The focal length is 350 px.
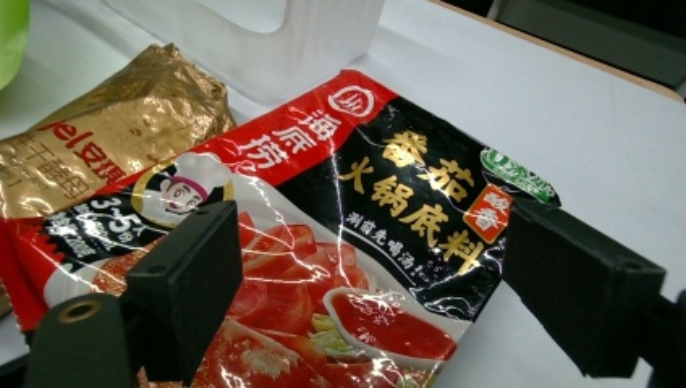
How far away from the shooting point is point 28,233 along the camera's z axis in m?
0.11

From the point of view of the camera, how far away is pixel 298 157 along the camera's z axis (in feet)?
0.56

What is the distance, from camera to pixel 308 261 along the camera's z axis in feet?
0.46

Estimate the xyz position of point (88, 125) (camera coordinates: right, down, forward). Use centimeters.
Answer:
(-11.4, -3.1, 15.6)

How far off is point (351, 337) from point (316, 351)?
0.01m

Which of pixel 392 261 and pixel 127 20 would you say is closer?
pixel 392 261

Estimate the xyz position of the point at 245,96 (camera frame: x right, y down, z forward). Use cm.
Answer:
(-6.7, -6.8, 24.3)

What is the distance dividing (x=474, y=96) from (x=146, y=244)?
0.26 m

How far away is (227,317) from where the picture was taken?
11.5cm

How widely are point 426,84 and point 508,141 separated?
0.08m

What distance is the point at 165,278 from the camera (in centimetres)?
6.0

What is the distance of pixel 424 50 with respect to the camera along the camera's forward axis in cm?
32.5

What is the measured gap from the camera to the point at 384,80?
0.928ft

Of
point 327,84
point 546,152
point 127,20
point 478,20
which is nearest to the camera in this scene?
point 327,84

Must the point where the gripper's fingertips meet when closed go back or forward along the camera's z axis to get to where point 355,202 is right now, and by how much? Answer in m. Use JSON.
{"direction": "forward", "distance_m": 0.048}

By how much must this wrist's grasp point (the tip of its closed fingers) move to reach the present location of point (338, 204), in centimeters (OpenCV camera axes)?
(-1.0, -0.2, 4.7)

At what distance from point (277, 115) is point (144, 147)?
6.6 cm

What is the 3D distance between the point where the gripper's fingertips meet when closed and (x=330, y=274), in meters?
0.04

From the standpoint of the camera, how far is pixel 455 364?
14.8 centimetres

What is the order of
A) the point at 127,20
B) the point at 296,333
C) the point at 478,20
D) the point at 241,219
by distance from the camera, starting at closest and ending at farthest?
the point at 296,333 → the point at 241,219 → the point at 127,20 → the point at 478,20

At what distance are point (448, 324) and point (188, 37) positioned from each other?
241 mm

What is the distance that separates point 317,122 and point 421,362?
12.5 cm

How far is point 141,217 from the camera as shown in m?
0.13

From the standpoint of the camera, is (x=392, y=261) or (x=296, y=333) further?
(x=392, y=261)

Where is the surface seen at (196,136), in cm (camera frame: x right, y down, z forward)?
(-7.4, -2.9, 17.9)

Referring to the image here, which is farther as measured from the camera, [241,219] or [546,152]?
[546,152]

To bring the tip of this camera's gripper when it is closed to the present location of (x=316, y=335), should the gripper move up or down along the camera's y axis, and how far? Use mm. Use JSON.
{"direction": "down", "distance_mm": 42}
